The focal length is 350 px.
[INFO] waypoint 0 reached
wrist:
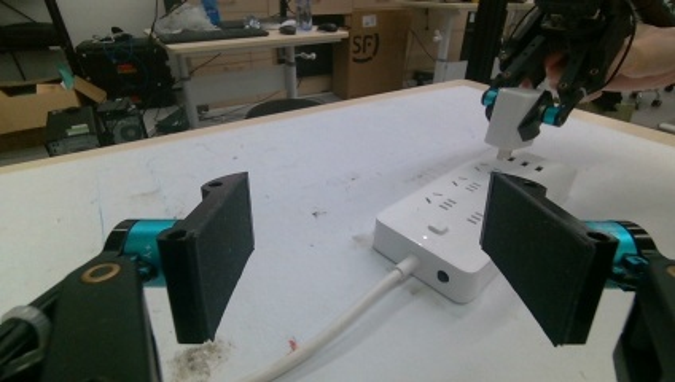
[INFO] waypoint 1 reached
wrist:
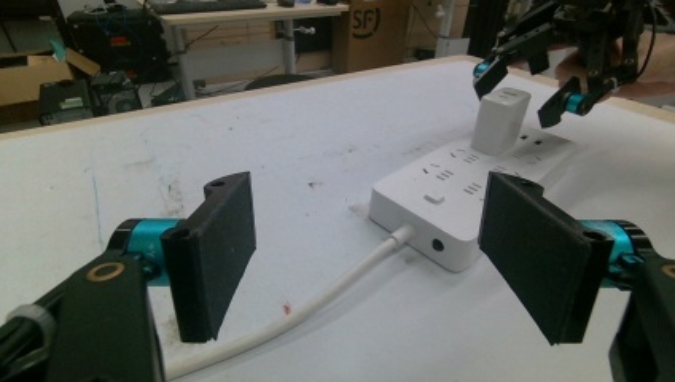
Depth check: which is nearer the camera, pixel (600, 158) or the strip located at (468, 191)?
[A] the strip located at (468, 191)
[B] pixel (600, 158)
A
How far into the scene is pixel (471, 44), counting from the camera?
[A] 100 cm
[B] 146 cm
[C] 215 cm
B
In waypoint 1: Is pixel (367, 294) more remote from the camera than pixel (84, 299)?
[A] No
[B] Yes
B
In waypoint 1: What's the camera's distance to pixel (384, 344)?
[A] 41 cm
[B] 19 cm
B
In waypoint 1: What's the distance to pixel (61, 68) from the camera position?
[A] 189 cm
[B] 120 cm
A
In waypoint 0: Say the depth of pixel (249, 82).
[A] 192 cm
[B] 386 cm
A
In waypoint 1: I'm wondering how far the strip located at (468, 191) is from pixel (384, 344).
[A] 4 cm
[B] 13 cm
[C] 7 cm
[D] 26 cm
B
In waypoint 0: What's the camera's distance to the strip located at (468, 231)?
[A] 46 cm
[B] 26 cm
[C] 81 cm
B
